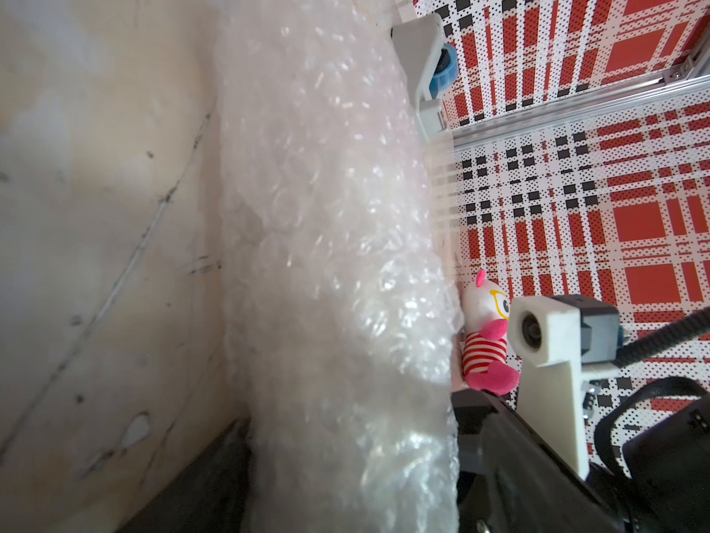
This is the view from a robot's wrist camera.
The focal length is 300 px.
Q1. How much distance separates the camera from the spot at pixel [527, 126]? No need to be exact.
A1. 673 mm

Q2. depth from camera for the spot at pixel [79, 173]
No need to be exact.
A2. 69 mm

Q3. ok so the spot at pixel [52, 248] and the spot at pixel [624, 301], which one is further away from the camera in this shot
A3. The spot at pixel [624, 301]

